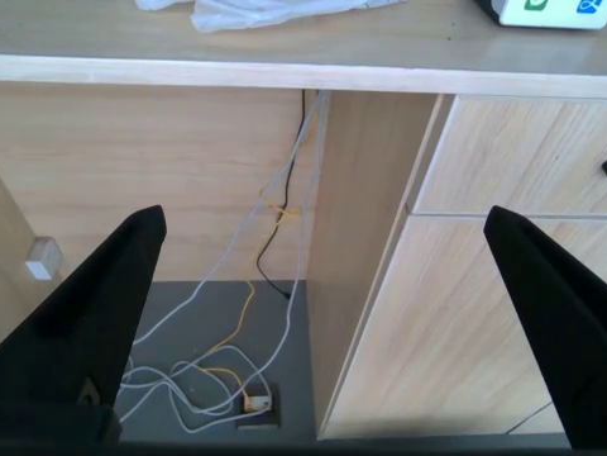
<question>If you measured straight from the point at (196, 62) to the point at (235, 373) with a ruler, what would you get?</question>
<answer>96.6 cm.</answer>
<question>I'd like to know which is nearer the camera: the point at (196, 62) or the point at (312, 303).</question>
<answer>The point at (196, 62).</answer>
<question>Depth order question: does the point at (185, 423) come after the point at (301, 313) going away from the camera? Reply YES or NO.</question>
<answer>NO.</answer>
<question>How far is the point at (386, 383) from where the picture was taken?</question>
<answer>70.1 cm.</answer>
<question>Looking at this photo, what's the depth of the point at (235, 373)?</question>
<answer>110.4 cm.</answer>
<question>The point at (286, 392) — depth?</question>
<answer>108.1 cm.</answer>
<question>how far is it the point at (185, 423) to the point at (286, 392)</question>
<answer>25.7 cm.</answer>
